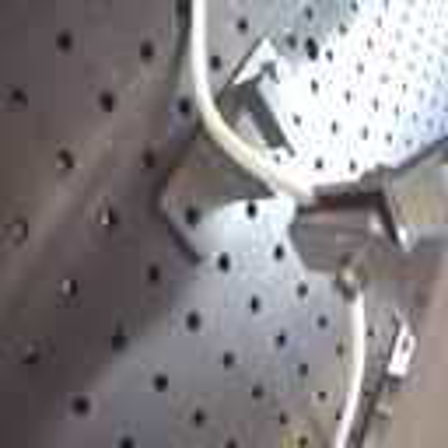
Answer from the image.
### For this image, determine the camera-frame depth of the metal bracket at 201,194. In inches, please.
5.9 inches

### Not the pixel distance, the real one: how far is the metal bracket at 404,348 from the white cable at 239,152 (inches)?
8.2 inches

